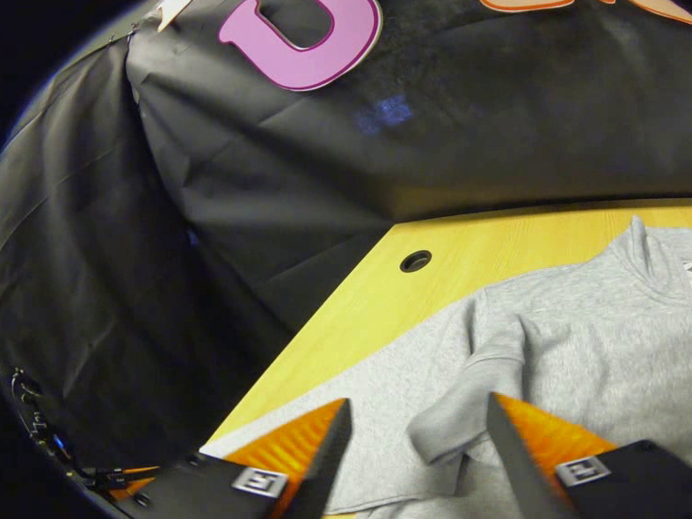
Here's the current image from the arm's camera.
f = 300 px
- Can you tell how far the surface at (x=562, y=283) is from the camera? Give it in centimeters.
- 23.8 cm
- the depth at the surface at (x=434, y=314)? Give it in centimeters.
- 31.2 cm
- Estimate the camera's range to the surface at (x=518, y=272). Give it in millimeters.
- 289 mm
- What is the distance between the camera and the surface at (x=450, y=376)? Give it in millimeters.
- 228 mm
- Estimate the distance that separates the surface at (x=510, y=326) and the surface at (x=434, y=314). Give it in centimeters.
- 9.5 cm
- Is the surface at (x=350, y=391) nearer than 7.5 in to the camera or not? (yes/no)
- no
